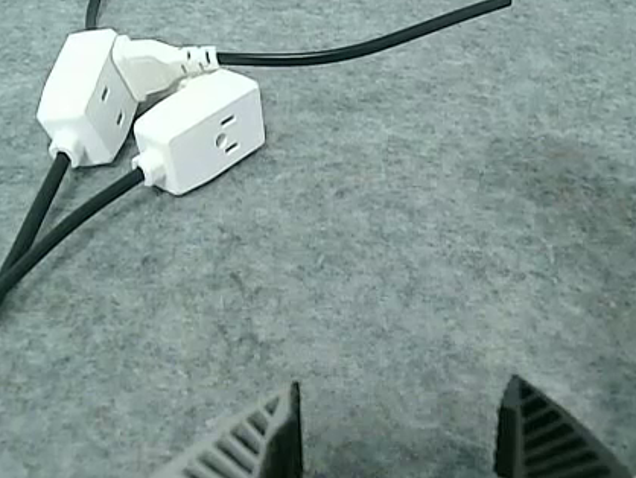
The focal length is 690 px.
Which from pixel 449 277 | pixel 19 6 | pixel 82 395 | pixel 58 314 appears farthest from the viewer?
pixel 19 6

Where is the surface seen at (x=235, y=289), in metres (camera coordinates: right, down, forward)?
(-0.028, 0.017, 0.236)

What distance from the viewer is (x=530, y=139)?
0.308 m

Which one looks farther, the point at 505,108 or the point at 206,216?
the point at 505,108

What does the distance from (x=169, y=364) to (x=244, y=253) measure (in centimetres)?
5.2

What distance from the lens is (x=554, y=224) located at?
10.62 inches

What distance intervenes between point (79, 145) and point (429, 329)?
141 millimetres

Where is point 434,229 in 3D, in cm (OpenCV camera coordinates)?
(4.5, -0.4, 26.3)

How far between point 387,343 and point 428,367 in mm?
16

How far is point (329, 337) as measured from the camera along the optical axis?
22.4cm

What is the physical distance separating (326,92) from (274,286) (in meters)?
0.121

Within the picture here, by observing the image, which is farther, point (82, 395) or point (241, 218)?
point (241, 218)

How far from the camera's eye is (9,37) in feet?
1.096

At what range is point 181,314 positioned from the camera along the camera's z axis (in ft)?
0.746

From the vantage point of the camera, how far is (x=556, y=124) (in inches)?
12.54

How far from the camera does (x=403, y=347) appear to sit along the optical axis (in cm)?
22.3

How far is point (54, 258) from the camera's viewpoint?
0.792ft

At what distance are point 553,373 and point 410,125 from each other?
13.6 centimetres

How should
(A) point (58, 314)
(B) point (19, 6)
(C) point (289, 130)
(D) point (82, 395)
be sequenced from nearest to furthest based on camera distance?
(D) point (82, 395) < (A) point (58, 314) < (C) point (289, 130) < (B) point (19, 6)

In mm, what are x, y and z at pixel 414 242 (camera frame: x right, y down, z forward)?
(36, 1, 257)

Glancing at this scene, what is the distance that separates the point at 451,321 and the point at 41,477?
0.132m

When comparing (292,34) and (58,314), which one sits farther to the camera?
(292,34)

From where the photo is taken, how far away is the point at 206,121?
0.257 metres
